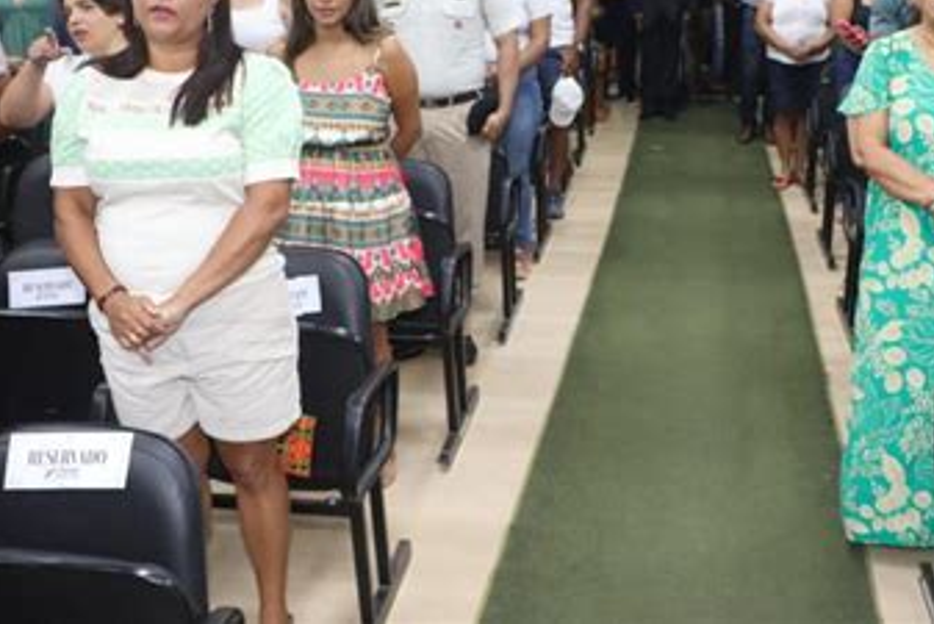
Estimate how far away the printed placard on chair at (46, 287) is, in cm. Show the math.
Opposite edges: (7, 292), (84, 287)
Actual span: about 17.5 cm
Span in the image = sqrt((84 - 7)^2 + (292 - 287)^2) = 77 px
Focal length: about 1110 px
Distance = focal length * actual span / span in the image = 1110 * 17.5 / 77 = 252.3 cm
